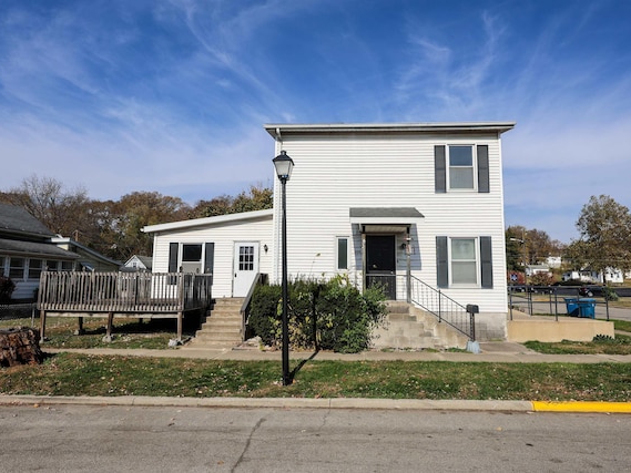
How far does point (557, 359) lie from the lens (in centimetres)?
882

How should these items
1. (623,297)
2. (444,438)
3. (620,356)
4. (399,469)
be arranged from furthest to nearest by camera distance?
(623,297) → (620,356) → (444,438) → (399,469)

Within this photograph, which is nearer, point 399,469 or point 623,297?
point 399,469

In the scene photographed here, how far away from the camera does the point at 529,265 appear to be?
7519 cm

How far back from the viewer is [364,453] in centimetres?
442

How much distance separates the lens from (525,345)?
11.1 m

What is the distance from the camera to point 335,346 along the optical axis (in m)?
9.98

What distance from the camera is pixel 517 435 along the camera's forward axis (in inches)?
194

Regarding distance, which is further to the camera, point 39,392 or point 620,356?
point 620,356

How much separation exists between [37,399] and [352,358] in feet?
19.6

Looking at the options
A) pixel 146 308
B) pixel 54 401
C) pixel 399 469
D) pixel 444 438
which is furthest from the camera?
pixel 146 308

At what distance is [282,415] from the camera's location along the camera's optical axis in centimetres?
577

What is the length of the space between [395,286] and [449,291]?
5.63 feet

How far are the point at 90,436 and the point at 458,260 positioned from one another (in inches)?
419

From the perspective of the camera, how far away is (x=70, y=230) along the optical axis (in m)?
46.3

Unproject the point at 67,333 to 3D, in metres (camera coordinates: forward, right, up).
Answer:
(12.37, -7.70, -3.03)

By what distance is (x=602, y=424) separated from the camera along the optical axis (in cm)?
529

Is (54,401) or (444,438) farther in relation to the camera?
(54,401)

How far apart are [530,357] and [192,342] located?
874cm

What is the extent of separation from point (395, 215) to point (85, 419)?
892 cm

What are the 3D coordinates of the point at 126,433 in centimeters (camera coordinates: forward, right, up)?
(510, -243, -255)

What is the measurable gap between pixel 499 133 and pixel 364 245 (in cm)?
583

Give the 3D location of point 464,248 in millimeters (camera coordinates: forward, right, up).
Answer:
(12451, 4848, -396)
